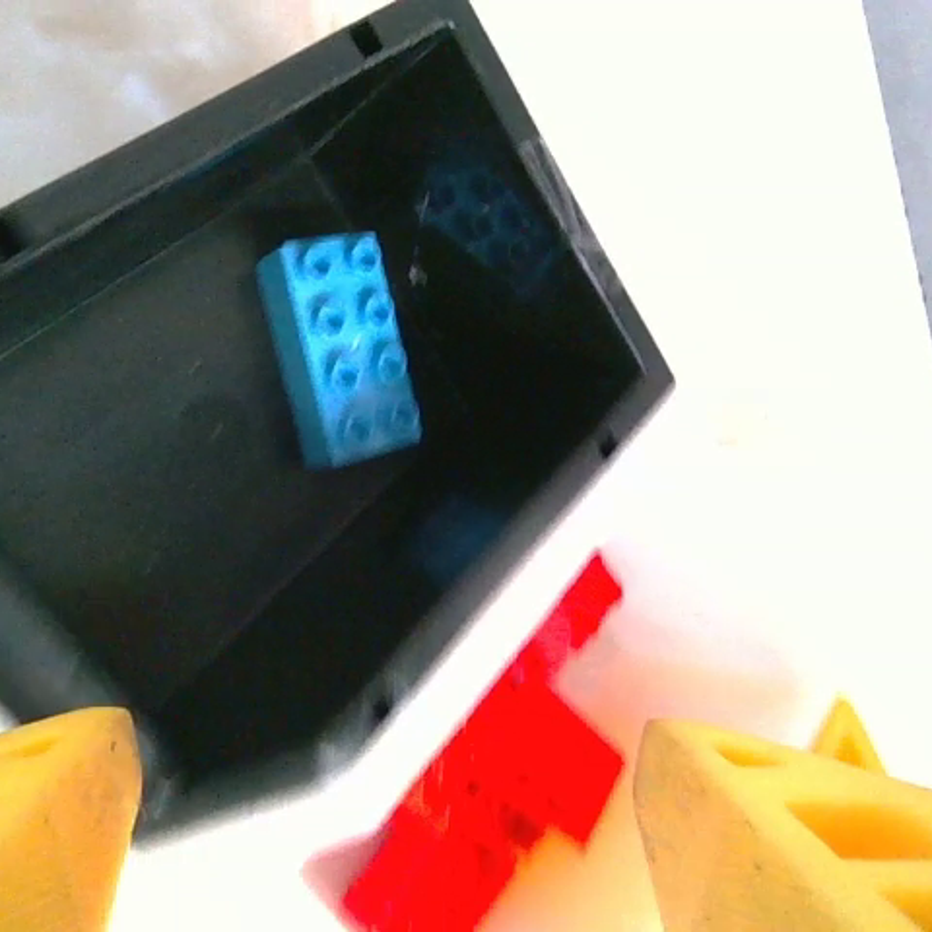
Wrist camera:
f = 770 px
What's the image-vertical offset of the light blue brick from the gripper's line in the wrist camera? Answer in millimetres. Digits only. Use signs: + is up. -> +6
Measure the sideways offset of the black bin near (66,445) from the jaws. Answer in millimetres. Digits only. Positive means right. -> -85
How much lateral travel brings the tool tip in line with the light blue brick? Answer in millimetres. Digits only. Positive means right. -> -14
What is the forward (approach-axis) distance from the jaw tips to the black bin? Answer in millimetres. Digits only. -> 114
What's the depth of the light blue brick in this frame? Answer in millimetres. Digits only. -> 222
